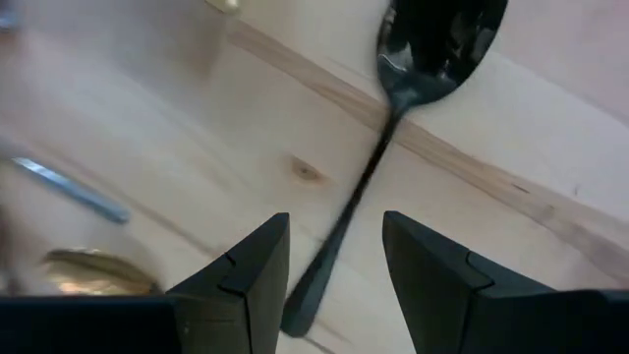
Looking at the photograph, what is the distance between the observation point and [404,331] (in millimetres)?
170

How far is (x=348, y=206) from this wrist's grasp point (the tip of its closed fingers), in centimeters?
5.5

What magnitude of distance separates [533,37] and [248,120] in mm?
135

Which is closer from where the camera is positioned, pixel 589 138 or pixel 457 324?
pixel 457 324

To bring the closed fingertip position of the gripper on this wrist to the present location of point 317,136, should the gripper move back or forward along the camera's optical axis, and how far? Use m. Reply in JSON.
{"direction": "forward", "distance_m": 0.051}

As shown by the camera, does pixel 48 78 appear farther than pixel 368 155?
Yes

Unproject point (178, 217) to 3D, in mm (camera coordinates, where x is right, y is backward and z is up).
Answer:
(-77, -184, -25)

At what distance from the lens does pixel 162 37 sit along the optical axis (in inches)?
6.58

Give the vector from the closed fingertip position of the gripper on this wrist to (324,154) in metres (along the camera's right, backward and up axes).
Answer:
(-0.005, -0.052, 0.029)

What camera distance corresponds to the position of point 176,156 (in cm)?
17.7

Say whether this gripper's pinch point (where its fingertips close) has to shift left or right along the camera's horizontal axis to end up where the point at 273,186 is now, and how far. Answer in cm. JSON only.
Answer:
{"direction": "left", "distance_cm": 3.1}

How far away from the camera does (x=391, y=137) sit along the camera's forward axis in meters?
0.154

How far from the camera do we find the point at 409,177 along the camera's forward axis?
0.156 metres

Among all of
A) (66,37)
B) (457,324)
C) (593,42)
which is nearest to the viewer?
(457,324)

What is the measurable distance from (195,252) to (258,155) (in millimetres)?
70

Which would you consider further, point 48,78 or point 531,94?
point 48,78

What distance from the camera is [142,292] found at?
0.594ft

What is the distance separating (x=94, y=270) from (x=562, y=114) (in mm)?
240

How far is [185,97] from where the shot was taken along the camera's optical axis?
0.170 meters

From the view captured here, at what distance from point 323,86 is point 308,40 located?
0.023m

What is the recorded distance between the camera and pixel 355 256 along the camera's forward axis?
16.8cm

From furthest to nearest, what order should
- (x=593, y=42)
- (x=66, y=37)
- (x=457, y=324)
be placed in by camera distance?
(x=66, y=37) > (x=593, y=42) > (x=457, y=324)

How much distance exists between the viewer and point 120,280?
17.5 cm

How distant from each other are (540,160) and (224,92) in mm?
154

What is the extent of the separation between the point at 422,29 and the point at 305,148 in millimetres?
76

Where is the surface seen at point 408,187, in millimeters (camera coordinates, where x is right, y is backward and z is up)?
(46, -156, -6)

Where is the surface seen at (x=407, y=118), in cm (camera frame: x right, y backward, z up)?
(4.4, -15.1, 2.6)
